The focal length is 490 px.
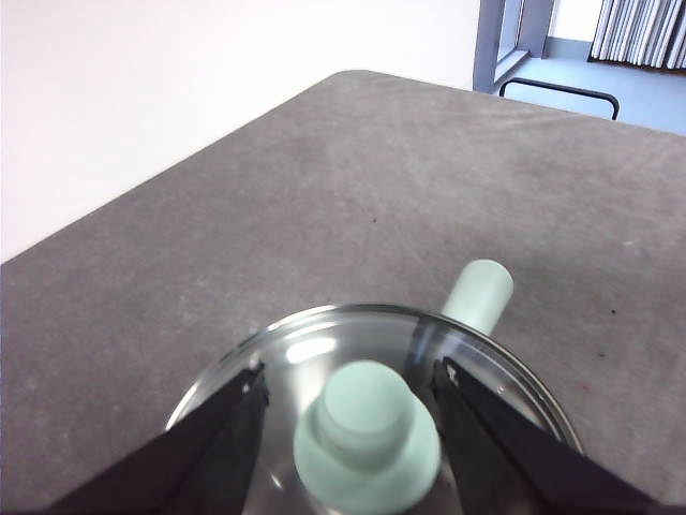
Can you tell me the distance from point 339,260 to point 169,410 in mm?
206

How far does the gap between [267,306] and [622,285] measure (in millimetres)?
322

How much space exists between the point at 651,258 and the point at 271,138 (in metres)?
0.482

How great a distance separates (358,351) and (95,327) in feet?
1.001

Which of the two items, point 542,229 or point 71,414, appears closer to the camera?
point 71,414

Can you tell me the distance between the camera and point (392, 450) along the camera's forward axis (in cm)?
15.3

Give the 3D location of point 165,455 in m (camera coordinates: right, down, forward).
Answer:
(-0.030, 0.032, 0.080)

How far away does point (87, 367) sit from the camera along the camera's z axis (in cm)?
39.7

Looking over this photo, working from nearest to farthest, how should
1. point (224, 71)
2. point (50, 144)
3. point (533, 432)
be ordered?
point (533, 432) → point (50, 144) → point (224, 71)

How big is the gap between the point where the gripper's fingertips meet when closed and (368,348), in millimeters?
106

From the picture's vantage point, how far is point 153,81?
575mm

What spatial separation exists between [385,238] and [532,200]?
17.7cm

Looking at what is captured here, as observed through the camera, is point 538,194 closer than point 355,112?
Yes

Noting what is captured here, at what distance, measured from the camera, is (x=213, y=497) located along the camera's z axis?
8.8cm

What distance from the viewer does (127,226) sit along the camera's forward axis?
0.540 meters

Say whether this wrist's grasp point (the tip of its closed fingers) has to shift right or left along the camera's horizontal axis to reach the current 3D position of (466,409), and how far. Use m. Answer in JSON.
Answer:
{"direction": "right", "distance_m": 0.021}

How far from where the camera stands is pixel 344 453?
15.3cm

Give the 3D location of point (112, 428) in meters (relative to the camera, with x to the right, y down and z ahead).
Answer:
(-0.173, 0.124, 0.355)

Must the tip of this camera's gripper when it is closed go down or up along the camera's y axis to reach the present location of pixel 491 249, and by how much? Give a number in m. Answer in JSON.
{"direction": "up", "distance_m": 0.038}

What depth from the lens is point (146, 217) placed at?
0.553m

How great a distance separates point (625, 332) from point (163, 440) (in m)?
0.412

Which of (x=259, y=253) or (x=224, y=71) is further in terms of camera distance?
(x=224, y=71)

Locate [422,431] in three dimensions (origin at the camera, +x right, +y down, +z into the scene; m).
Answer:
(0.025, 0.061, 0.170)

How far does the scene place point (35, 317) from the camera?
0.443 m

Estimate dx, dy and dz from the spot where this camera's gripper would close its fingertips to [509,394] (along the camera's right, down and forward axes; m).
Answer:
(0.064, 0.026, 0.078)

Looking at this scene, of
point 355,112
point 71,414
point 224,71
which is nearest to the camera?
point 71,414

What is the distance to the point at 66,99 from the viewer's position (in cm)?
50.1
